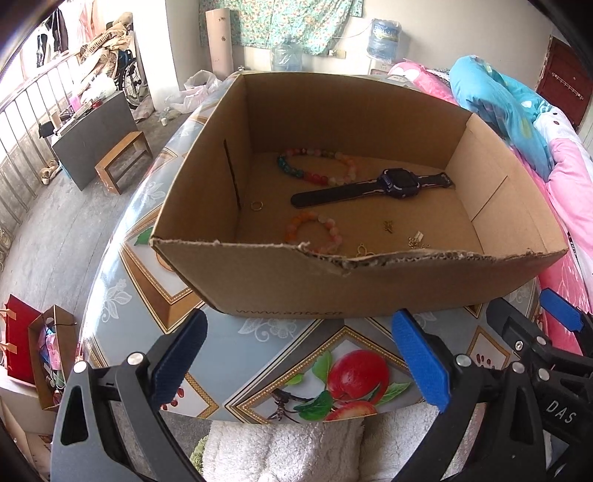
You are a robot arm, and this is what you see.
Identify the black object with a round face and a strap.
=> It is a wristwatch that looks like a smartwatch.
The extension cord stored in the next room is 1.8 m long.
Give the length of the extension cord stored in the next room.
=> The extension cord is 1.8 m long.
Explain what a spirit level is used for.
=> A spirit level is used to check whether a surface is perfectly horizontal or vertical.
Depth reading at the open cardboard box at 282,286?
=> 11.0 cm.
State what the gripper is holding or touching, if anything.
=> Nothing, as far as can be seen.
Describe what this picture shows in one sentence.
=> A gripper with blue pads is in front of an open cardboard box holding a watch, beaded bracelets and small gold-coloured trinkets, on a table with a fruit-patterned cover in a cluttered room.
